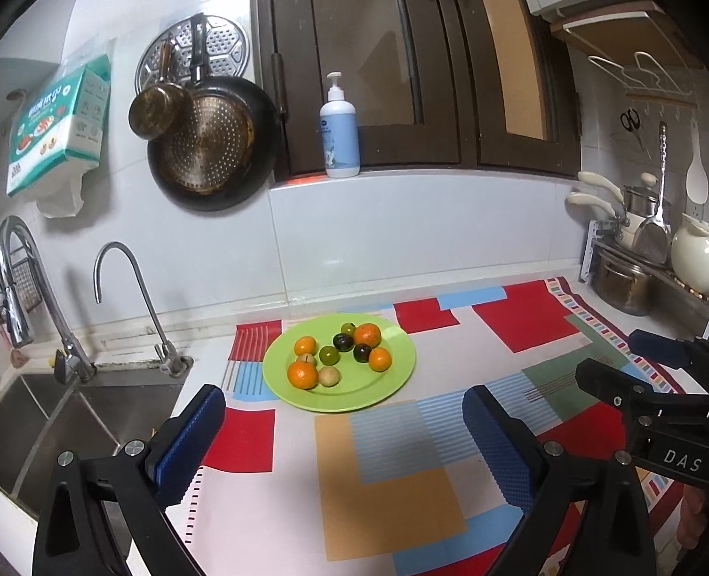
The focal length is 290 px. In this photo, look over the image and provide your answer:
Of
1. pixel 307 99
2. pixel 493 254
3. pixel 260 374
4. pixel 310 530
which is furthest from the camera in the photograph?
pixel 493 254

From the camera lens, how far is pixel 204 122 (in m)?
0.324

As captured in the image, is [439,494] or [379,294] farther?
[379,294]

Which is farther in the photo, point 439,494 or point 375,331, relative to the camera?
point 375,331

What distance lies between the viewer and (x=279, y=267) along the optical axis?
1.585 feet

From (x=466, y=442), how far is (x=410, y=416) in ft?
0.242

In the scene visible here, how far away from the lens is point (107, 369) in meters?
0.423

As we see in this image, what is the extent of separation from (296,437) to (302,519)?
0.339 feet

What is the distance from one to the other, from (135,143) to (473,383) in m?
0.650

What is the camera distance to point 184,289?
46.9 centimetres

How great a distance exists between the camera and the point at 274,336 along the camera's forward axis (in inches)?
18.28

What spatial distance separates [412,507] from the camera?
0.670 feet

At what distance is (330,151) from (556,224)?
20.01 inches

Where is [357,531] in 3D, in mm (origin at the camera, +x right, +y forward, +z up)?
(5, 186, -212)

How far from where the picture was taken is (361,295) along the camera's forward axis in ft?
1.688

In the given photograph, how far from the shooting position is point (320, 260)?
0.490 metres

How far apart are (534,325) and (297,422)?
42.4 centimetres

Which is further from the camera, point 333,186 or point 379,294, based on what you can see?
point 379,294

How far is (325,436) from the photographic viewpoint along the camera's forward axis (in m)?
0.293

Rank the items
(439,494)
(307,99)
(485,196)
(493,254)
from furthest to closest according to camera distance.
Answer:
(493,254), (485,196), (307,99), (439,494)

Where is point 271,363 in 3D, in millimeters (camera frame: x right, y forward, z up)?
(-119, 393, -107)

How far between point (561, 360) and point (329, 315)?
39.3 centimetres

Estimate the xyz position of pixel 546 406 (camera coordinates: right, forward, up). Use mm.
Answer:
(245, 283, -145)
